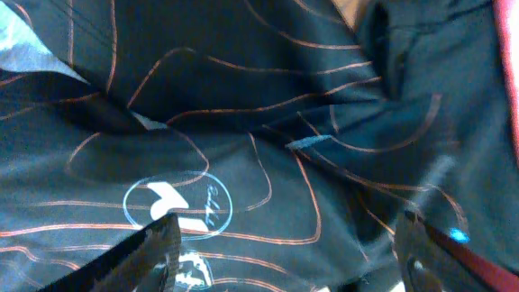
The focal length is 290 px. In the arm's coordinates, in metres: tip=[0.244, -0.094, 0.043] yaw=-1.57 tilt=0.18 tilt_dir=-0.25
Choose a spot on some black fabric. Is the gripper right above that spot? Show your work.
Black fabric: pixel (311, 137)
Where the gripper would land: (281, 172)
Offset right in the image ≈ 0.013 m
Offset up in the image ≈ 0.019 m
Image right, in the arm's axes = (cos(yaw), sin(yaw)) = (cos(-1.57), sin(-1.57)) = (0.001, -1.000)
Image up, in the arm's axes = (-sin(yaw), cos(yaw)) = (1.000, 0.001)
Move = offset right · image right + offset up · image up = 0.013 · (0.001, -1.000) + 0.019 · (1.000, 0.001) = (0.019, -0.013) m
New position = tip + move = (0.244, -0.094) + (0.019, -0.013) = (0.263, -0.107) m
Distance to move = √(0.019² + (-0.013)²) = 0.023 m
Lined up (within 0.02 m)? 0.023 ≥ 0.02, so no
